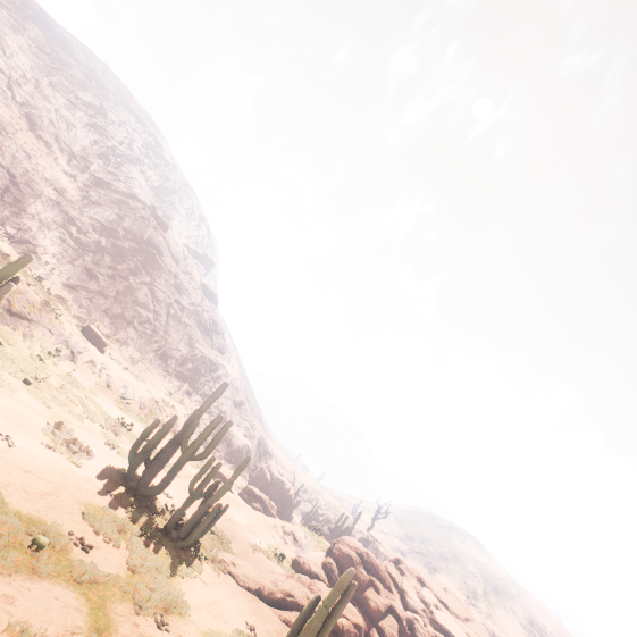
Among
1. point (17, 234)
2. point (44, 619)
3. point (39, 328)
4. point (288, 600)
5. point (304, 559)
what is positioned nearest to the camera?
point (44, 619)

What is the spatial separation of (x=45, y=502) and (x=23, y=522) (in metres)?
1.50

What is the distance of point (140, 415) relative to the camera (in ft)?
86.5

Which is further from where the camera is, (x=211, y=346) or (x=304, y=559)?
(x=211, y=346)

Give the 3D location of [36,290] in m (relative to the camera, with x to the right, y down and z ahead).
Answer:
(-19.97, -1.94, 26.06)

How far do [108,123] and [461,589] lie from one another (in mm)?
101622

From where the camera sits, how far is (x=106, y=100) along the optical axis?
7087cm

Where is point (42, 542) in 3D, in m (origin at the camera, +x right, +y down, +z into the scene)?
(-5.77, 4.69, 7.47)

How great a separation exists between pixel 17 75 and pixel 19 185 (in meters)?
25.7

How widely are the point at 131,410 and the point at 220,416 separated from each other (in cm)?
1344

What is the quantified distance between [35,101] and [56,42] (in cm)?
2474

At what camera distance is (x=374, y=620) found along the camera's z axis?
18240mm

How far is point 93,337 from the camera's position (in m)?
27.8

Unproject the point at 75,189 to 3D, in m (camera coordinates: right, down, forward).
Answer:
(-33.51, -17.69, 51.19)

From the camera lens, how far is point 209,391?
46202mm

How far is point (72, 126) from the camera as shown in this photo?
5995 cm

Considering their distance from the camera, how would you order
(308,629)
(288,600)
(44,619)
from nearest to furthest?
(44,619)
(308,629)
(288,600)

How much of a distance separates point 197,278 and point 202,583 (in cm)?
5850

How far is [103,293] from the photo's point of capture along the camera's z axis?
40863mm

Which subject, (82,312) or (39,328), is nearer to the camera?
(39,328)

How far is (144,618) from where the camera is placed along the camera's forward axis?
7962 mm

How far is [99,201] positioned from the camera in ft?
173

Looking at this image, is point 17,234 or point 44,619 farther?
point 17,234
